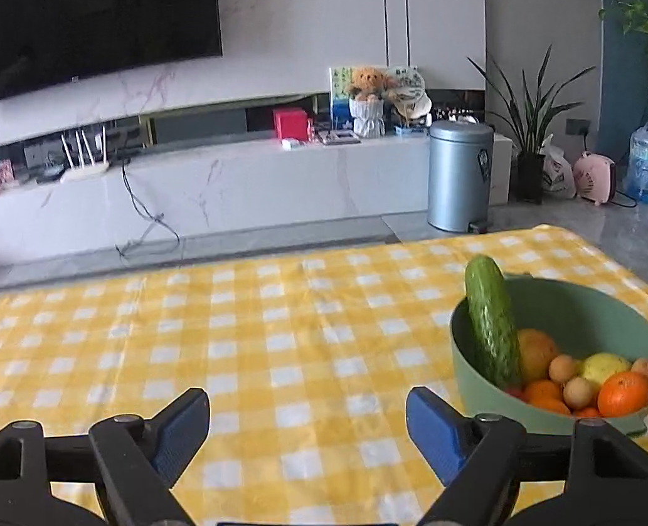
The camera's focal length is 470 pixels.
Along the camera's viewing axis, point <503, 323> is 13.8 inches out.
The picture puts point <225, 458> at a depth of 13.4 inches.
From the camera, point <241, 310> is more distant than point <467, 286> by 6.0 inches.
Of point <308, 231> and point <597, 88>, the camera is closer to point <308, 231>.
In this image, the depth of point <591, 98> is roughly 83.9 inches.
